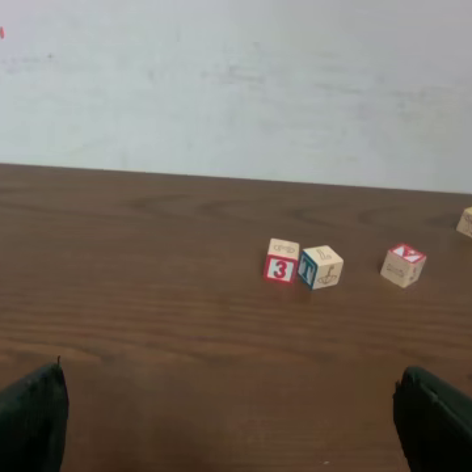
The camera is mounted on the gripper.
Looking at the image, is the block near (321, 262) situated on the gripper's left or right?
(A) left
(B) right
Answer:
(B)
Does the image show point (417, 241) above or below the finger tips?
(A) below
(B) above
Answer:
(B)
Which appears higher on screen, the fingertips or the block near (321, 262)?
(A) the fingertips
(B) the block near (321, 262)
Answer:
(B)
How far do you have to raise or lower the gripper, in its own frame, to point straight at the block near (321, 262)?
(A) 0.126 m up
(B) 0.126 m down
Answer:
(B)
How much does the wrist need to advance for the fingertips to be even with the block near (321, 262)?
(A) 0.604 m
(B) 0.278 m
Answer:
(B)
